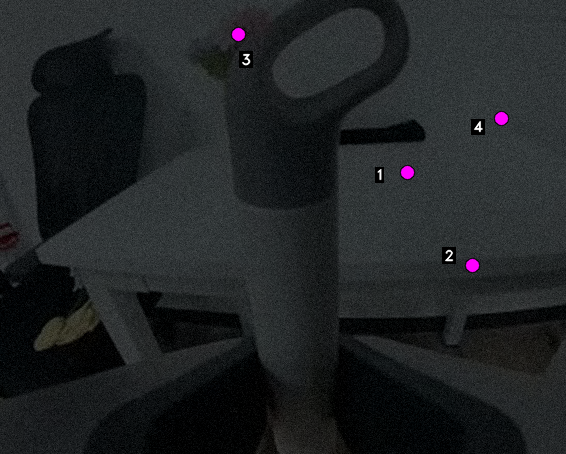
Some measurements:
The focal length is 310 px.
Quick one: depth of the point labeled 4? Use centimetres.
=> 73.0 cm
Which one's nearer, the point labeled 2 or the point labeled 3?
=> the point labeled 2
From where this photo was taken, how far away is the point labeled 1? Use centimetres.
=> 54.2 cm
